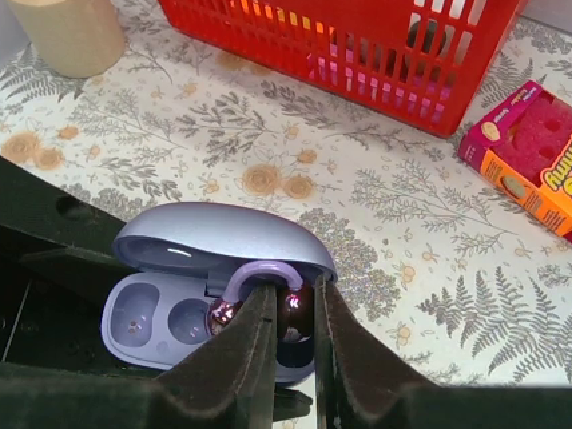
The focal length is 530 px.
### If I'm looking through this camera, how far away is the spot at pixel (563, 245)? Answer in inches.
Looks like 19.4 inches.

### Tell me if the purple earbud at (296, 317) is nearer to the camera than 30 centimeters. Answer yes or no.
Yes.

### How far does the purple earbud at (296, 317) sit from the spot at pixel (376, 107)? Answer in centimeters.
They're about 47.3 centimeters apart.

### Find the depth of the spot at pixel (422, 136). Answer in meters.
Its depth is about 0.567 meters.

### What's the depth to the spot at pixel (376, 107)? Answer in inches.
It's 22.7 inches away.

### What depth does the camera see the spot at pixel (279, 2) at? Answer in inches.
The camera is 20.3 inches from the spot at pixel (279, 2).

